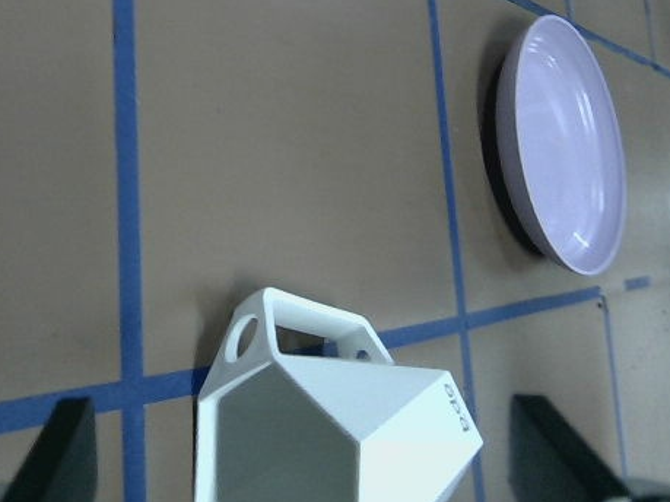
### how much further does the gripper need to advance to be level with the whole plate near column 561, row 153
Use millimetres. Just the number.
383

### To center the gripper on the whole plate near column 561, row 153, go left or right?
right

